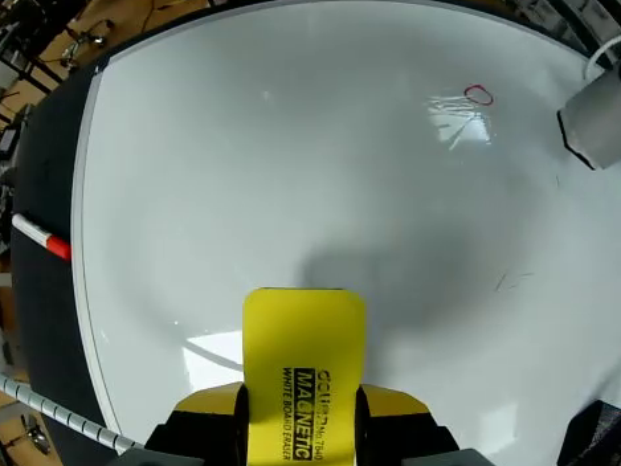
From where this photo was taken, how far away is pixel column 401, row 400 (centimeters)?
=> I'd say 8.5 centimeters.
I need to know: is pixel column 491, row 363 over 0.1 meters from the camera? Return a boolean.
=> True
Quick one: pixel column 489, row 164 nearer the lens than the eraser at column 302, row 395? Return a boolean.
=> False
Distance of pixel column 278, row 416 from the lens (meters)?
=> 0.093 meters, roughly.
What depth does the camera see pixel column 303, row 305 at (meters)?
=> About 0.104 meters from the camera.
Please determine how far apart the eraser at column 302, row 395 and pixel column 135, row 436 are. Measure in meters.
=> Approximately 0.193 meters.
